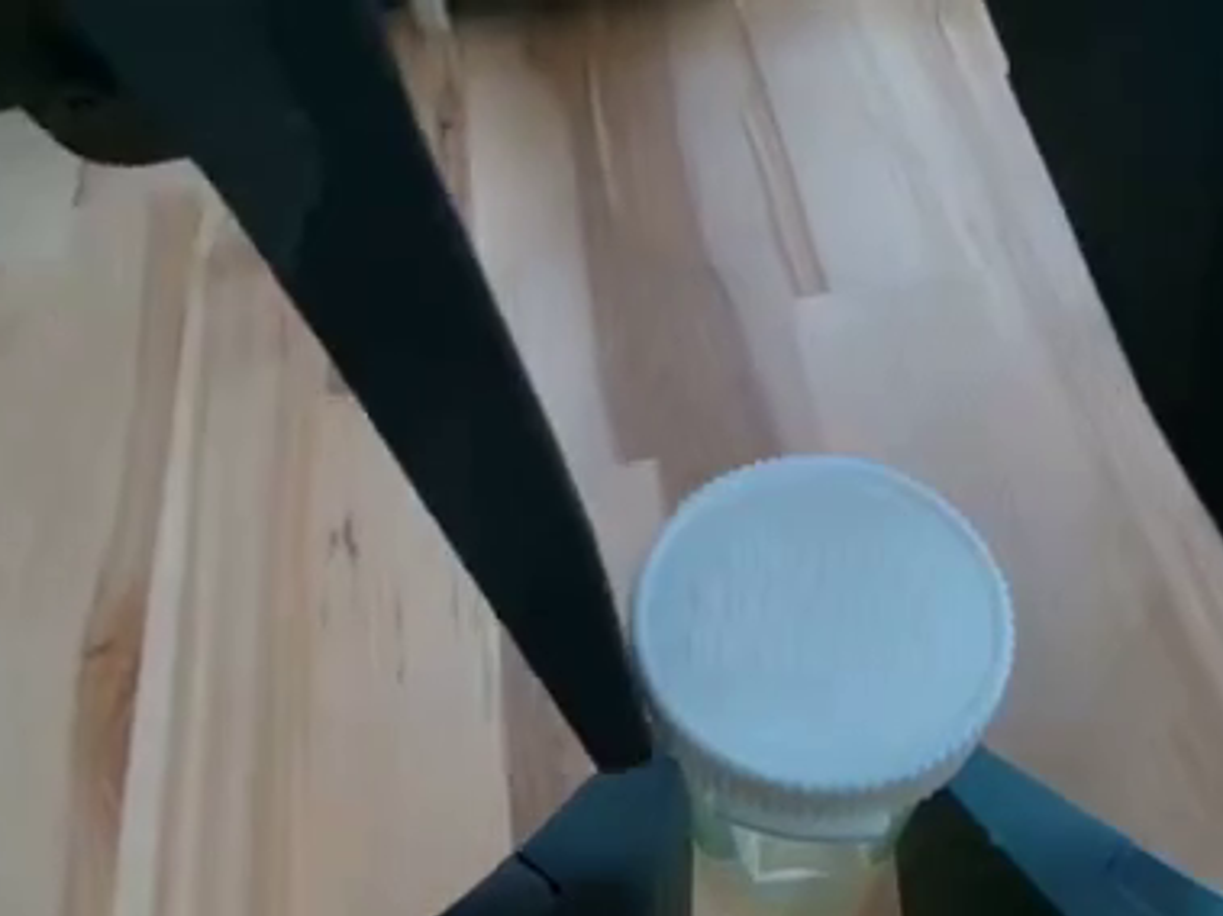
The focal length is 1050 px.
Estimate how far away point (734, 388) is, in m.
0.28
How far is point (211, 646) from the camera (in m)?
0.25
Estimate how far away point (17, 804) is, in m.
0.24
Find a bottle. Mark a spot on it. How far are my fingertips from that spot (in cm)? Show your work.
Where the fingertips would meet: at (803, 762), depth ≈ 10.9 cm
Bottle: at (824, 617), depth ≈ 7.1 cm
Ahead = object depth − fingertip depth = 7.1 − 10.9 = -3.8 cm
Right of the fingertips ≈ -0.2 cm
Down from the fingertips ≈ -1.6 cm
Total distance = √(ahead² + right² + down²) = √((-3.8)² + (-0.2)² + (-1.6)²) = 4.1 cm
